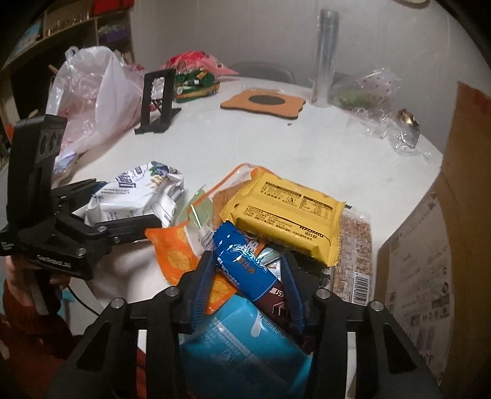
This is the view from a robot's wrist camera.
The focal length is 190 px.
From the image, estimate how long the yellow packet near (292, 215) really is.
approximately 9.3 centimeters

